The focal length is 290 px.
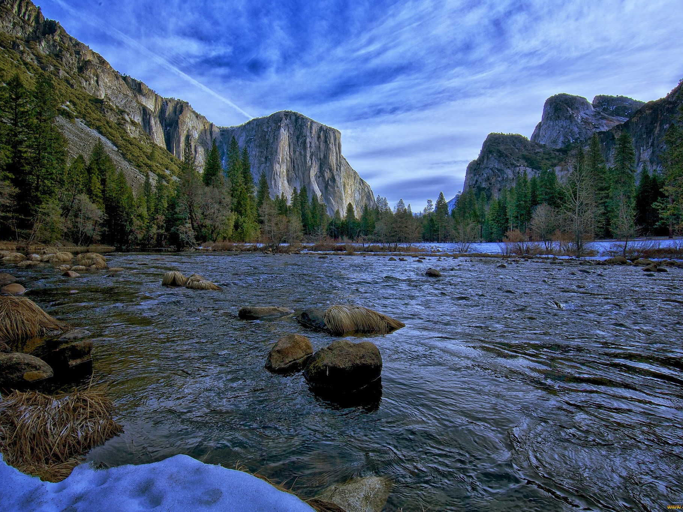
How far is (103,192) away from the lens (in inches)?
2075

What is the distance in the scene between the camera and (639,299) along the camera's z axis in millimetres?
10216

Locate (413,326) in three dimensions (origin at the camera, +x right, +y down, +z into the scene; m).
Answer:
(1.77, 1.76, 7.30)

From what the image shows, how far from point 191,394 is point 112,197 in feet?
213

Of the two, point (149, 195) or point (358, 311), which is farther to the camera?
point (149, 195)

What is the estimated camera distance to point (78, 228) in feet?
140

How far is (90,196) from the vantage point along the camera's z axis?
1933 inches

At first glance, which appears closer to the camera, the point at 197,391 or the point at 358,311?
the point at 197,391

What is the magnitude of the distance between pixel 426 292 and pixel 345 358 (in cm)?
874

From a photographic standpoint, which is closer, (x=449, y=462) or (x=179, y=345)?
(x=449, y=462)

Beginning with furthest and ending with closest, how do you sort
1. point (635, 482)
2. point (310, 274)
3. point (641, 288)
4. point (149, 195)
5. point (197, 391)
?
point (149, 195) > point (310, 274) > point (641, 288) > point (197, 391) > point (635, 482)

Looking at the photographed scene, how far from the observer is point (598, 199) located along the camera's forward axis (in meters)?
50.8

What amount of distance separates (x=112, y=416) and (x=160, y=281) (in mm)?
11847

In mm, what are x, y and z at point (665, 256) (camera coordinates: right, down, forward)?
(31982, 43, 29309)

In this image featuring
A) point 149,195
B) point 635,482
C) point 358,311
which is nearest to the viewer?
point 635,482

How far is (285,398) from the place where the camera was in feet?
12.8

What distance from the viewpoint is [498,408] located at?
367 cm

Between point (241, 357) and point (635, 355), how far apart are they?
7129 mm

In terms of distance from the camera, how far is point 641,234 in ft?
175

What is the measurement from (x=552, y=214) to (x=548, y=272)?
36160mm

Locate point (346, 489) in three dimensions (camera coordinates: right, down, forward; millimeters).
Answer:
(33, 1864, 2338)

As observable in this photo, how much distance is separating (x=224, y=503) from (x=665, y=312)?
39.1 ft

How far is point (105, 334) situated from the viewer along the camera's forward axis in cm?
607
